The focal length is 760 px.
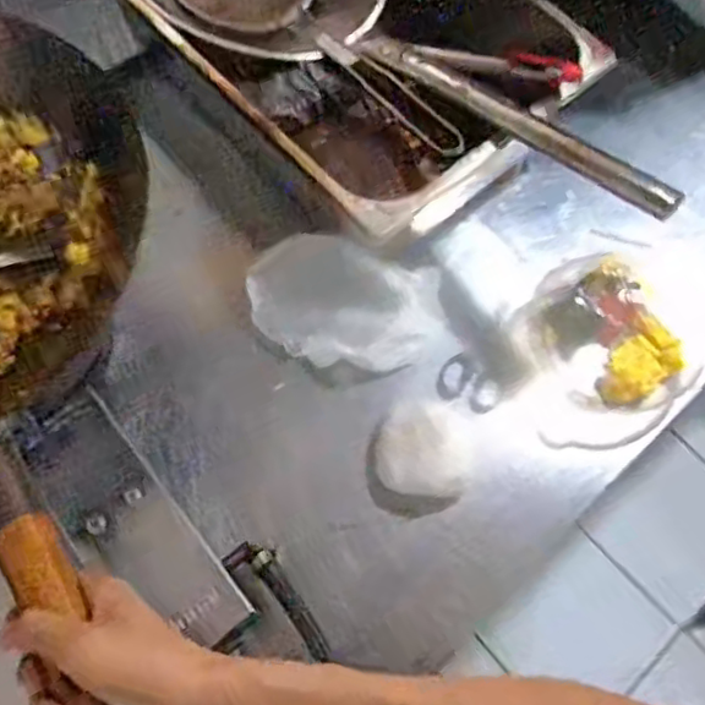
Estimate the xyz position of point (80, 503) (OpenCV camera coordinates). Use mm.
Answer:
(-220, 122, 622)

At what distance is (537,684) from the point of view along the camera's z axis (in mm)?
433

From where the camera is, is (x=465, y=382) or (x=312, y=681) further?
(x=465, y=382)

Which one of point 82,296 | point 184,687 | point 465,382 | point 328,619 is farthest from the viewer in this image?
point 465,382

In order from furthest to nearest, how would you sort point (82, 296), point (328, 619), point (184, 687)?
point (328, 619)
point (82, 296)
point (184, 687)

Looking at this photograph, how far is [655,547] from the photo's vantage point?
5.588ft

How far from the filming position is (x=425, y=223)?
75.7 centimetres

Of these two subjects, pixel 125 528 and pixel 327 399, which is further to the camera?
pixel 327 399

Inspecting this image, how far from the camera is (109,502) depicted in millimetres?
632

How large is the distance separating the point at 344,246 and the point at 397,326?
0.094 meters

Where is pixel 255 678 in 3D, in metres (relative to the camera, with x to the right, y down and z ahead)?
(-0.051, 0.171, 0.412)

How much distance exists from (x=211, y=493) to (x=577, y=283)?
1.363ft

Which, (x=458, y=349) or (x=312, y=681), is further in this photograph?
(x=458, y=349)

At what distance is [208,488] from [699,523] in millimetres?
1315

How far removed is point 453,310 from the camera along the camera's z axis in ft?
2.534

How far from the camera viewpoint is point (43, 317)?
61.0 cm

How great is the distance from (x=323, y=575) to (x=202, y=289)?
12.77 inches

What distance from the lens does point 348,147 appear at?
810 mm

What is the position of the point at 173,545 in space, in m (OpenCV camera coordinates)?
(-0.148, 0.158, 0.635)

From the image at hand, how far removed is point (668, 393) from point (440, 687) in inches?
16.64

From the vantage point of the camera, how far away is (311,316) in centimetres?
75.5

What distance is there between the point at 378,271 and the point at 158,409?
0.816 ft

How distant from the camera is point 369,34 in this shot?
0.762m
